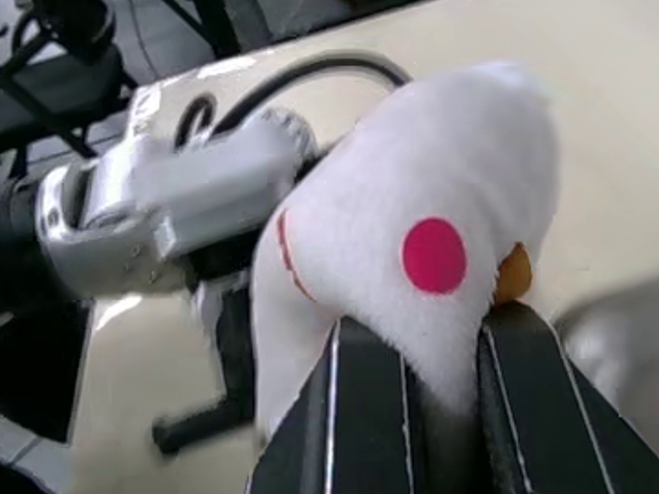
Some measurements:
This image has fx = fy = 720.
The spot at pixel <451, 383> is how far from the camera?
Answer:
Roughly 2.9 in from the viewpoint.
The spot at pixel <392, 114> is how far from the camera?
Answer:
Roughly 3.6 in from the viewpoint.
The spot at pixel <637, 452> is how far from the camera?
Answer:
Roughly 2.5 in from the viewpoint.
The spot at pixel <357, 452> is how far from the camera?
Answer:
Roughly 2.4 in from the viewpoint.
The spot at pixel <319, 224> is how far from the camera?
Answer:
Roughly 3.4 in from the viewpoint.
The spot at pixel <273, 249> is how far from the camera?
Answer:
Roughly 3.7 in from the viewpoint.
